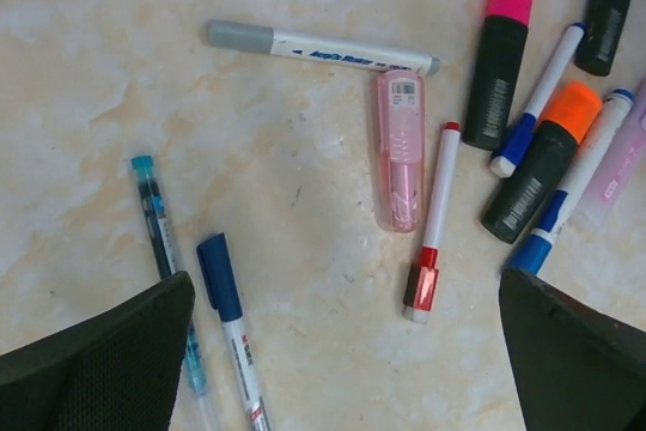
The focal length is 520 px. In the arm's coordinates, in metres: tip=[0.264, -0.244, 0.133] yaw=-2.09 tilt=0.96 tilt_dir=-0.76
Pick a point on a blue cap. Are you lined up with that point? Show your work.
Blue cap: at (212, 250)
Spot straight below the gripper: (274, 263)
Gap right in the image ≈ -0.031 m
Gap up in the image ≈ 0.006 m
Image right, in the arm's axes = (cos(yaw), sin(yaw)) = (cos(-2.09), sin(-2.09)) = (-0.496, -0.868)
Image up, in the arm's axes = (-sin(yaw), cos(yaw)) = (0.868, -0.496)
Move = gap right × image right + gap up × image up = -0.031 × (-0.496, -0.868) + 0.006 × (0.868, -0.496) = (0.021, 0.024) m
Goal = tip + move = (0.264, -0.244) + (0.021, 0.024) = (0.285, -0.220) m
Length of the move = √(0.021² + 0.024²) = 0.032 m
Lined up (within 0.02 m)? 0.032 ≥ 0.02, so no
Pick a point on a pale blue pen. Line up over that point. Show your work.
Pale blue pen: at (205, 424)
Spot straight below the gripper: (274, 263)
Gap right in the image ≈ -0.032 m
Gap up in the image ≈ -0.076 m
Image right, in the arm's axes = (cos(yaw), sin(yaw)) = (cos(-2.09), sin(-2.09)) = (-0.496, -0.868)
Image up, in the arm's axes = (-sin(yaw), cos(yaw)) = (0.868, -0.496)
Move = gap right × image right + gap up × image up = -0.032 × (-0.496, -0.868) + (-0.076) × (0.868, -0.496) = (-0.050, 0.065) m
Goal = tip + move = (0.264, -0.244) + (-0.050, 0.065) = (0.214, -0.179) m
Length of the move = √((-0.050)² + 0.065²) = 0.082 m
Lined up already (within 0.02 m)? 0.082 ≥ 0.02, so no
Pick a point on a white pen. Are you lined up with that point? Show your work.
White pen: at (244, 37)
Spot straight below the gripper: (274, 263)
Gap right in the image ≈ -0.018 m
Gap up in the image ≈ 0.110 m
Image right, in the arm's axes = (cos(yaw), sin(yaw)) = (cos(-2.09), sin(-2.09)) = (-0.496, -0.868)
Image up, in the arm's axes = (-sin(yaw), cos(yaw)) = (0.868, -0.496)
Move = gap right × image right + gap up × image up = -0.018 × (-0.496, -0.868) + 0.110 × (0.868, -0.496) = (0.104, -0.039) m
Goal = tip + move = (0.264, -0.244) + (0.104, -0.039) = (0.368, -0.283) m
Length of the move = √(0.104² + (-0.039)²) = 0.111 m
Lined up (within 0.02 m)? 0.111 ≥ 0.02, so no
